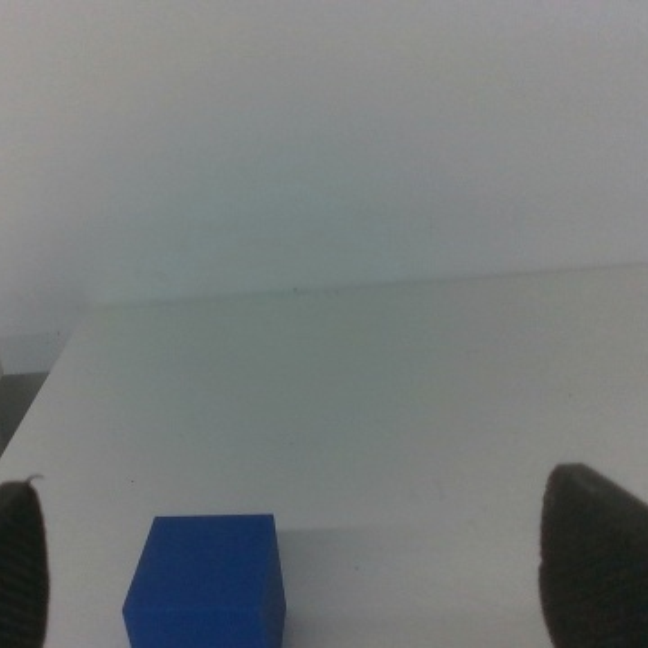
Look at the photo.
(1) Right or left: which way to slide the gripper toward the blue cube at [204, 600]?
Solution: left
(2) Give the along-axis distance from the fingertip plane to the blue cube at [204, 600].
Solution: 13.9 cm
